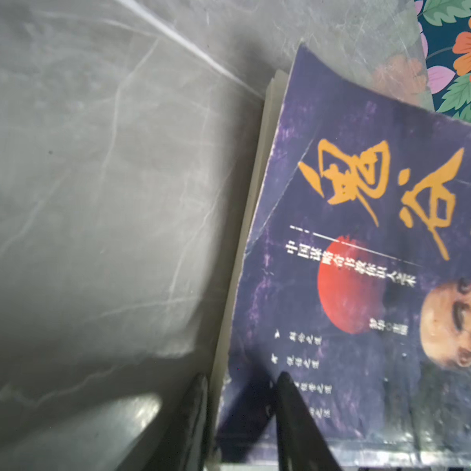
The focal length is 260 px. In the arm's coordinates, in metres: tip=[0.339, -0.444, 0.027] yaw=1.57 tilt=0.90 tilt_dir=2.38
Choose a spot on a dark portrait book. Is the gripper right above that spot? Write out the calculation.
Dark portrait book: pixel (435, 260)
Where the gripper would land: (241, 391)
Offset right in the image ≈ 0.092 m
Offset up in the image ≈ 0.045 m
Image right, in the arm's axes = (cos(yaw), sin(yaw)) = (cos(1.57), sin(1.57)) = (0.001, 1.000)
Image up, in the arm's axes = (-sin(yaw), cos(yaw)) = (-1.000, 0.001)
Move = offset right × image right + offset up × image up = 0.092 × (0.001, 1.000) + 0.045 × (-1.000, 0.001) = (-0.045, 0.092) m
Target = tip + move = (0.339, -0.444) + (-0.045, 0.092) = (0.294, -0.352) m
Distance to move = √((-0.045)² + 0.092²) = 0.102 m
Lined up (within 0.02 m)? 0.102 ≥ 0.02, so no
